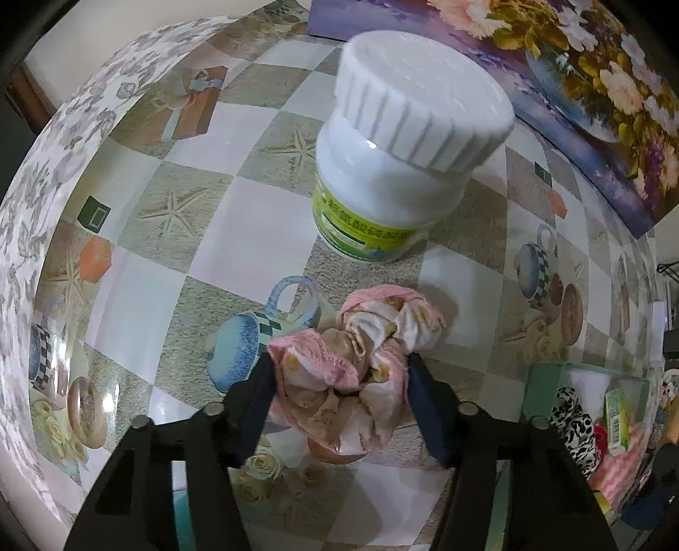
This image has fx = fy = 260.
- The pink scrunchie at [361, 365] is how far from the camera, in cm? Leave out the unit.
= 10.6
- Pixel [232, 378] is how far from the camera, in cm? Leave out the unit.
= 11.8
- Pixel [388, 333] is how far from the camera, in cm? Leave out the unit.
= 11.2
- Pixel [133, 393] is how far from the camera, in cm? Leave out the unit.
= 10.5
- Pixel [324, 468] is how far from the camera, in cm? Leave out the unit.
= 11.1
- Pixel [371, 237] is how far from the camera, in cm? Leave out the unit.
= 9.8
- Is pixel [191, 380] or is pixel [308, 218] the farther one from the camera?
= pixel [308, 218]
